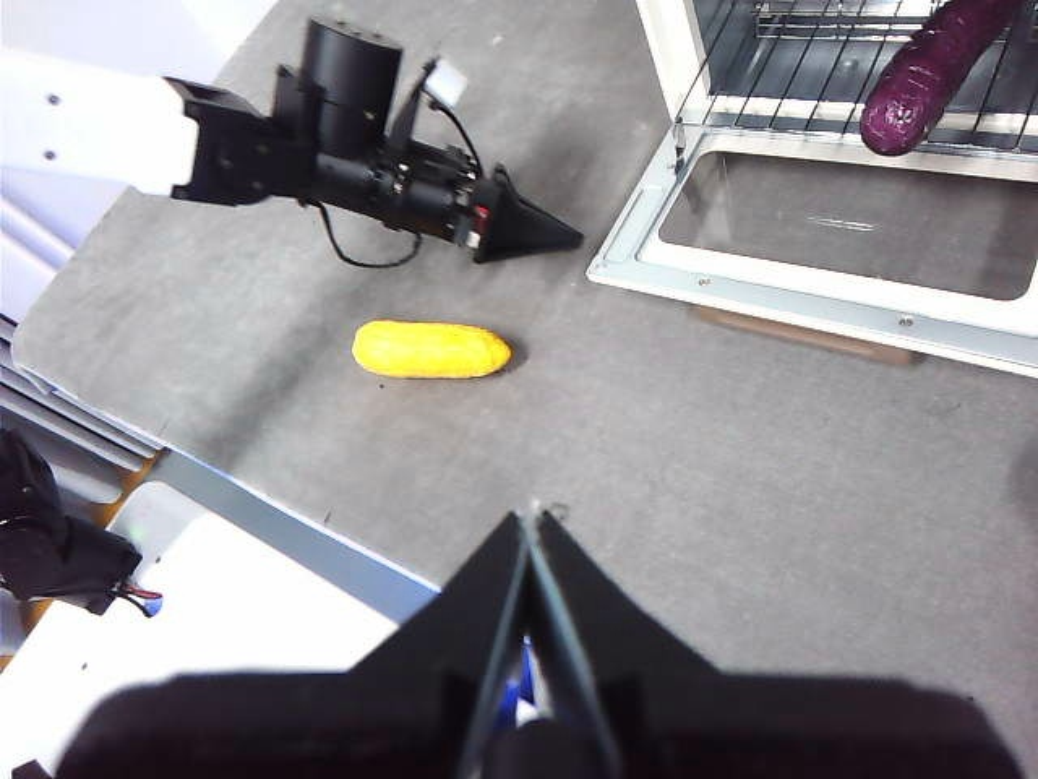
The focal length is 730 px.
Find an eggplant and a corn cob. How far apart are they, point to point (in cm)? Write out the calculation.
Eggplant: pixel (928, 77), depth ≈ 38.7 cm
Corn cob: pixel (430, 348), depth ≈ 53.6 cm
Difference in the image plane ≈ 31.4 cm
Depth difference = 53.6 - 38.7 = 14.9 cm
Distance = sqrt(difference in the image plane^2 + depth difference^2) = sqrt(31.4^2 + 14.9^2) = 34.8 cm
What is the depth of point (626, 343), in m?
0.524
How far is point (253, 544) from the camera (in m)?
0.563
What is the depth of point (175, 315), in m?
0.727
